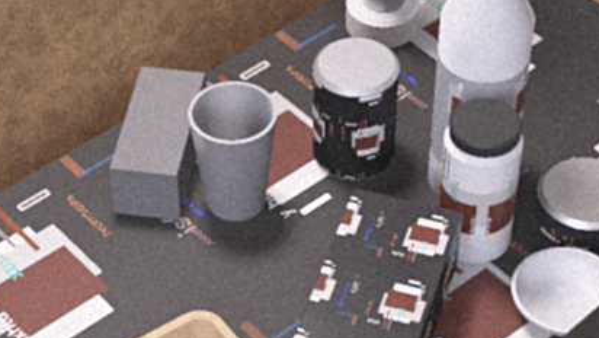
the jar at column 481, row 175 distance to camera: 1.4 metres
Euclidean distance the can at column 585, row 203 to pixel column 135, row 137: 0.4 metres
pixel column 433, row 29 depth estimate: 1.7 metres
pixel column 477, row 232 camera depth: 1.5 metres
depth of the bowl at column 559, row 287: 1.5 metres
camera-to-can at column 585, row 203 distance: 1.5 metres
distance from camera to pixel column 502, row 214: 1.5 metres
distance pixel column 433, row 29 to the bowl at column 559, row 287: 0.3 metres
